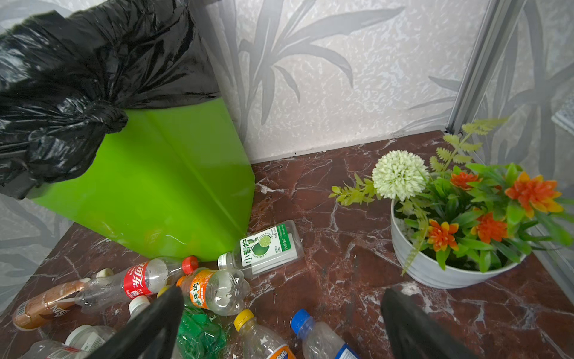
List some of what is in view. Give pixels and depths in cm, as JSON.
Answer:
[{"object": "bin", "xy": [161, 186], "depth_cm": 25.2}, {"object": "blue-capped bottle", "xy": [320, 336], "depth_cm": 26.0}]

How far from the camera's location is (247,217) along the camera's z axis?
460 millimetres

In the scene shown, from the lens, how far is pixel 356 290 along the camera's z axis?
32.3 centimetres

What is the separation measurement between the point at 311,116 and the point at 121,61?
41.4cm

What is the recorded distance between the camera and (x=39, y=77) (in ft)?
0.44

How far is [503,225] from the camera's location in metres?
0.19

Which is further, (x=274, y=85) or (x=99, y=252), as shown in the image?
(x=99, y=252)

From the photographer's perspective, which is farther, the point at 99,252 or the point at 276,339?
the point at 99,252

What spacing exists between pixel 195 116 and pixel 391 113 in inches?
18.01

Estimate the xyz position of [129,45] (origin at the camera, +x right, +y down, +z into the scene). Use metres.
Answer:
(-0.142, -0.121, 0.191)

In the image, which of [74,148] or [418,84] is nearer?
[74,148]

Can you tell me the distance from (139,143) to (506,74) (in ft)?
1.98

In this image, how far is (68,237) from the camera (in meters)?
0.63

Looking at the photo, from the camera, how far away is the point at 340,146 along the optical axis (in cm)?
54.6

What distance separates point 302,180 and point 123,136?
37.1 centimetres

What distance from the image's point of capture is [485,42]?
367 millimetres

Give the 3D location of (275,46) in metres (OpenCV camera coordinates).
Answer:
(-0.009, -0.265, 0.423)

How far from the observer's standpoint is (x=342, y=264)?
0.35 metres
